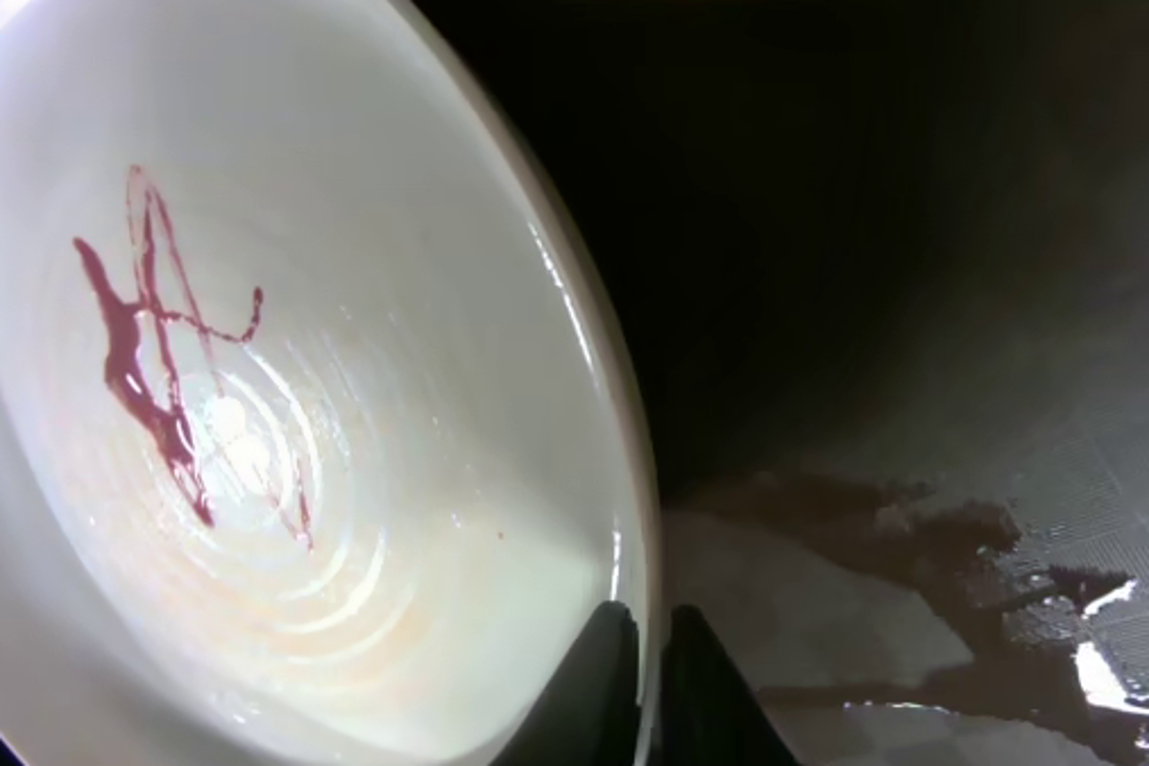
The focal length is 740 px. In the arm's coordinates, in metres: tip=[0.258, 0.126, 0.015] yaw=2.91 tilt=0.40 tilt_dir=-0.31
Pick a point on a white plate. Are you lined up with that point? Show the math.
White plate: at (284, 601)
Where the gripper would land: (712, 523)
Error right in the image ≈ -0.079 m
Error up in the image ≈ -0.027 m
Image right, in the arm's axes = (cos(yaw), sin(yaw)) = (cos(2.91), sin(2.91)) = (-0.973, 0.230)
Image up, in the arm's axes = (-sin(yaw), cos(yaw)) = (-0.230, -0.973)
Move = error right · image right + error up · image up = -0.079 · (-0.973, 0.230) + (-0.027) · (-0.230, -0.973) = (0.083, 0.008) m
Target = tip + move = (0.258, 0.126) + (0.083, 0.008) = (0.341, 0.134) m
Length of the move = √(0.083² + 0.008²) = 0.083 m
Lined up (within 0.02 m)? 0.083 ≥ 0.02, so no
